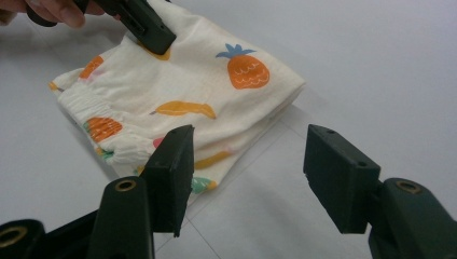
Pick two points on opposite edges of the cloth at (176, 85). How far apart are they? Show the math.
Physical size ≈ 12.8 cm
Endpoints: (107, 163), (226, 31)
Size in pixels = sqrt((226 - 107)^2 + (163 - 31)^2) = 178 px
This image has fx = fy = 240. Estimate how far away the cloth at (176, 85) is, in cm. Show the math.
Depth = focal length * physical size / size in pixels = 240 * 12.8 / 178 = 17.3 cm
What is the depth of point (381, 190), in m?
0.068
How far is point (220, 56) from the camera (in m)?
0.171
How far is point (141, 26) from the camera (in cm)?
17.3
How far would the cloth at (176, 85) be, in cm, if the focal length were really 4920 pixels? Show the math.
Depth = focal length * physical size / size in pixels = 4920 * 12.8 / 178 = 353.8 cm
